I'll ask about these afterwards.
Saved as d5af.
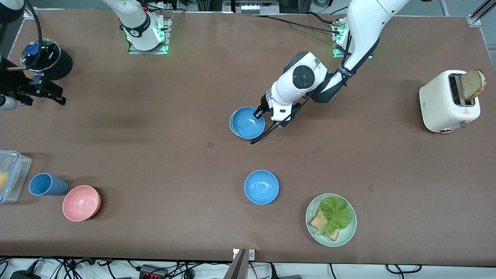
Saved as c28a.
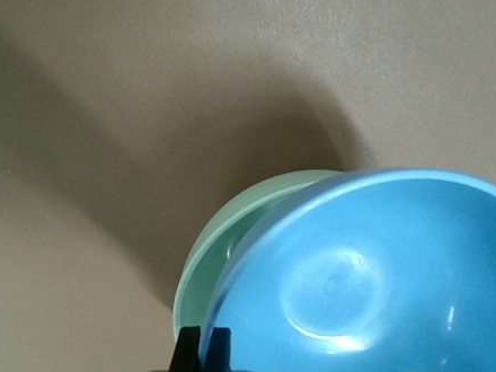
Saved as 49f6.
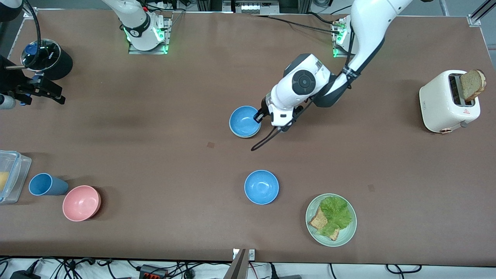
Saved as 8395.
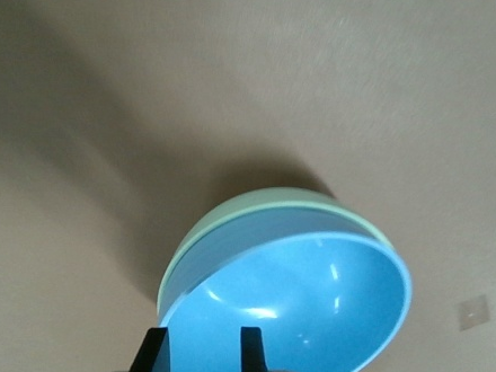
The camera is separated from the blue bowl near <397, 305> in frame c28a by 7 in.
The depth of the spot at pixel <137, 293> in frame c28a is 10 in.
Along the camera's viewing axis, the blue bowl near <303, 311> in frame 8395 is 11 in out.
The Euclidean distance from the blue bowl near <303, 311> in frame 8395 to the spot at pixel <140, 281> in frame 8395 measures 4 in.
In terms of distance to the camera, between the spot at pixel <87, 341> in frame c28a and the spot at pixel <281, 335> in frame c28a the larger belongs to the spot at pixel <87, 341> in frame c28a.
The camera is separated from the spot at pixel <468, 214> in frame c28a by 6 in.
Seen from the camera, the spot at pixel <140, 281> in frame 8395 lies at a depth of 11 in.
